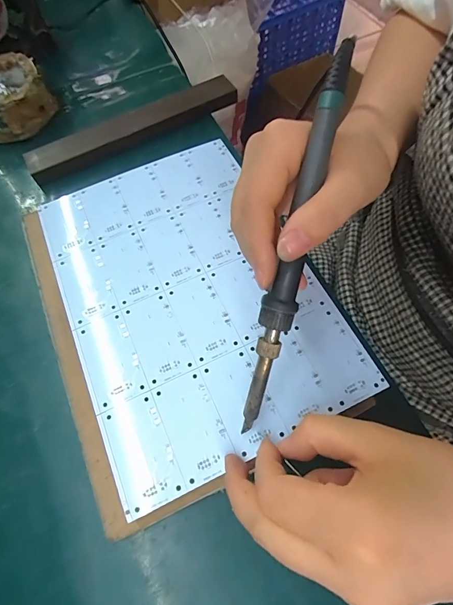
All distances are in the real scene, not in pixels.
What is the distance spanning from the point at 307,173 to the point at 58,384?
0.209 m

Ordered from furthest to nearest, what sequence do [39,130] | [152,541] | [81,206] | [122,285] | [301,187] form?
1. [39,130]
2. [81,206]
3. [122,285]
4. [152,541]
5. [301,187]

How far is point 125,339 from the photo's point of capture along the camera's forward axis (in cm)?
23.9

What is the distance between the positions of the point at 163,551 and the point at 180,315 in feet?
0.447

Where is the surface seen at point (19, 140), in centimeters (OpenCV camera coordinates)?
(-20.2, -15.8, 34.5)

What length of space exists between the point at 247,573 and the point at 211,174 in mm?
272

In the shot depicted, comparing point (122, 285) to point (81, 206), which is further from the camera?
point (81, 206)

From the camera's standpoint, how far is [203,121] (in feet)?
1.156

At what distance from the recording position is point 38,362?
25.6 centimetres

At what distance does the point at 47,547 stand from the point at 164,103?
36.1 centimetres

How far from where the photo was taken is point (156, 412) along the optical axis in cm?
21.9

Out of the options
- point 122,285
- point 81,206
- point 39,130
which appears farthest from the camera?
point 39,130

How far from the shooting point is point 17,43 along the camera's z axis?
0.393m

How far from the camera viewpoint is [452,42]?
0.187 m

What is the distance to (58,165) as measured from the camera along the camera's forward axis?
31.9cm

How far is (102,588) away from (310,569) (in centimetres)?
12.7

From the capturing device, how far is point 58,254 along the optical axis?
26.9cm

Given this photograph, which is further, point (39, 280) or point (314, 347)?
point (39, 280)

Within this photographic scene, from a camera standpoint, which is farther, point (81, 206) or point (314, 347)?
point (81, 206)

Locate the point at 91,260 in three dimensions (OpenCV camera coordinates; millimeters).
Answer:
(-100, -31, 266)

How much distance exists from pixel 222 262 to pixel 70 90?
28.6cm

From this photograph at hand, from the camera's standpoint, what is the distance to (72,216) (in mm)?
283

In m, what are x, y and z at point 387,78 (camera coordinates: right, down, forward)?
(0.115, -0.160, 0.255)
